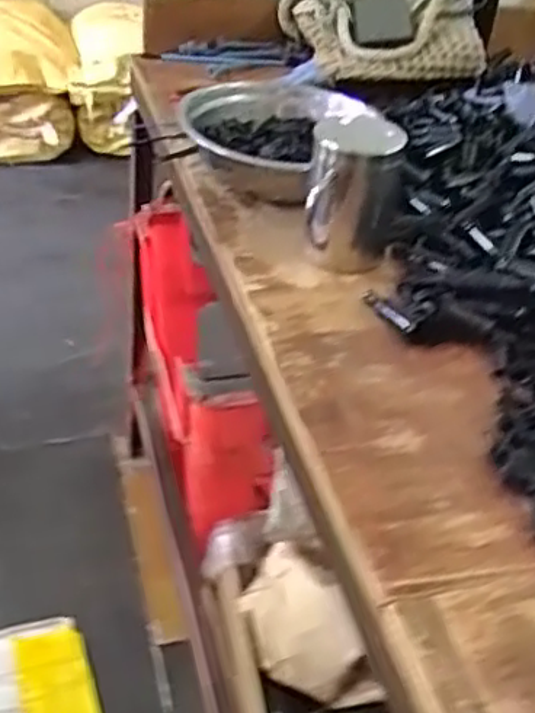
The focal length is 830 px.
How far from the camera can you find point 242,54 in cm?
111.1

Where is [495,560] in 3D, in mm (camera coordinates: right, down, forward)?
(132, 118, 505)

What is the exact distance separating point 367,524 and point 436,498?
5.2cm

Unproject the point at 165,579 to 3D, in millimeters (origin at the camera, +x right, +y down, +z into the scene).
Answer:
(-169, 363, 1415)

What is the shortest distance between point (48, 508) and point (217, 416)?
64.1cm

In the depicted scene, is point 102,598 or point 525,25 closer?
point 525,25

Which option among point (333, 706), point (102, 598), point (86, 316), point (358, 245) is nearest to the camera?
point (358, 245)

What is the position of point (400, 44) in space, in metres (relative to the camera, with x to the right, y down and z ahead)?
(0.169, -0.393, 1.018)

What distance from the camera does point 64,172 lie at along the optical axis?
2.316 m

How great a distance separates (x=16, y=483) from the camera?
148.1 centimetres

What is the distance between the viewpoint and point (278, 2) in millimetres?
1111

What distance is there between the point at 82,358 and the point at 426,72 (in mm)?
935

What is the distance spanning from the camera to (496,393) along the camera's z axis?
2.023ft

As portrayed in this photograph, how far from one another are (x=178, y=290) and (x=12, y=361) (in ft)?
1.962

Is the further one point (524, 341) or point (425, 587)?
point (524, 341)

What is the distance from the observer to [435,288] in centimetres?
68.7

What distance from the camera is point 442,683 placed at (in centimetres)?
44.4

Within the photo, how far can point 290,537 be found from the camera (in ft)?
3.423

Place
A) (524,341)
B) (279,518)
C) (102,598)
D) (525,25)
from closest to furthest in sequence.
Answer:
(524,341), (279,518), (525,25), (102,598)

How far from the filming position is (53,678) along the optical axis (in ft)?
3.894

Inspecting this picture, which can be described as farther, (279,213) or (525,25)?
(525,25)

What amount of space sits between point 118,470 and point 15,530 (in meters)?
0.196

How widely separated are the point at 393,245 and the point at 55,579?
92.3 centimetres
